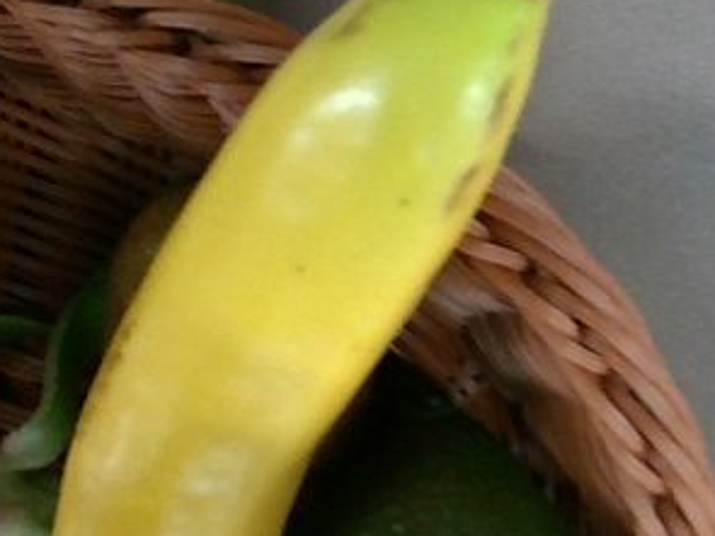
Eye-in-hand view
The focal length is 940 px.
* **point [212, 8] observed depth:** 0.16 m
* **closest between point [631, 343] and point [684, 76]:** point [631, 343]
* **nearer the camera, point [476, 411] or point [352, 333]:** point [352, 333]
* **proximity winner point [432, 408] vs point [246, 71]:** point [246, 71]
